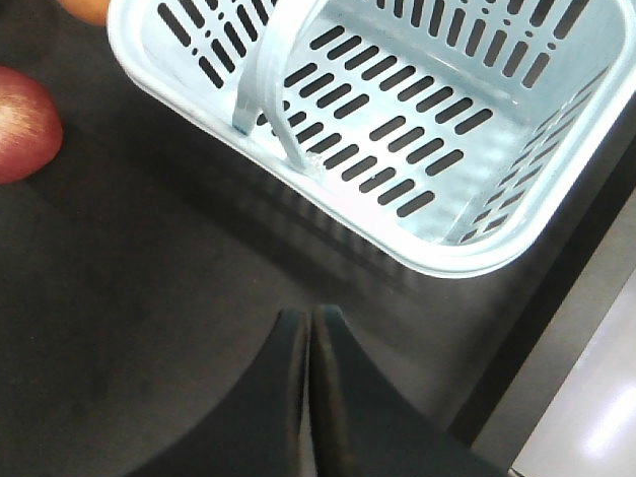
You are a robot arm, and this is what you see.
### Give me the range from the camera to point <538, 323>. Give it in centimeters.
Approx. 34.6 centimeters

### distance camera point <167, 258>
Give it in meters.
Approx. 0.415 meters

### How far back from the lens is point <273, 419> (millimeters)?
Approx. 74 millimeters

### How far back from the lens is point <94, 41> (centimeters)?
Approx. 46.6 centimeters

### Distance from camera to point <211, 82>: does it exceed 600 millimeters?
No

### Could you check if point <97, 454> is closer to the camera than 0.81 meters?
Yes

